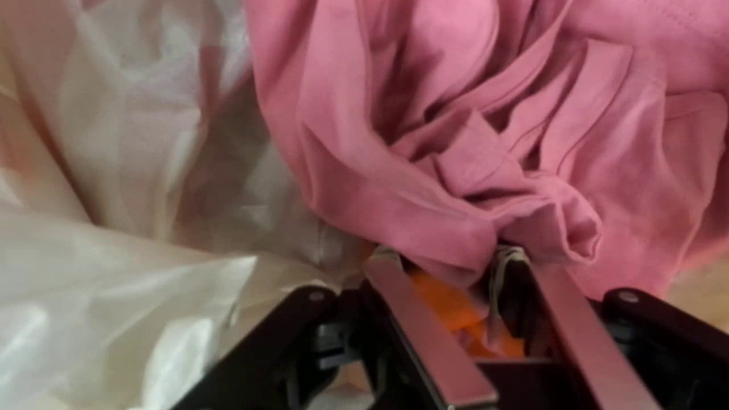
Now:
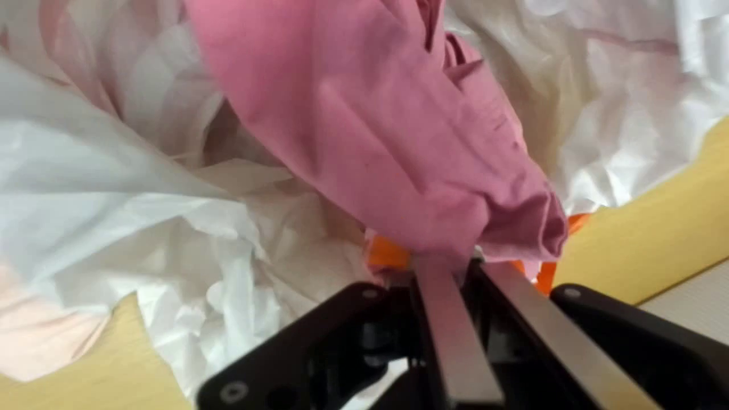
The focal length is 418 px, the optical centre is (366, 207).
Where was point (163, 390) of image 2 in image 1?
out of view
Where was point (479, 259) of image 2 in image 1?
on the gripper
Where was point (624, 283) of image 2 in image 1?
out of view
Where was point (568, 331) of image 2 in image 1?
on the gripper
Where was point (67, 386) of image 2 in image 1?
out of view
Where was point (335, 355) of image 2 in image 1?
on the gripper
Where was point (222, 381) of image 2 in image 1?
on the gripper
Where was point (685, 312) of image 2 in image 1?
out of view
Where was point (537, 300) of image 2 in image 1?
on the gripper
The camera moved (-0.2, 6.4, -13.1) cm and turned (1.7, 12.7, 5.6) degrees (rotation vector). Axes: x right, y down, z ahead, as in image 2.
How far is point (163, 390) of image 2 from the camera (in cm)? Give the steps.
In image 1: out of view, so can't triangulate
Estimated depth ≈ 38.5 cm
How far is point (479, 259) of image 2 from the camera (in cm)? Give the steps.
In image 1: it moves with the camera, so can't triangulate
Estimated depth ≈ 14.8 cm
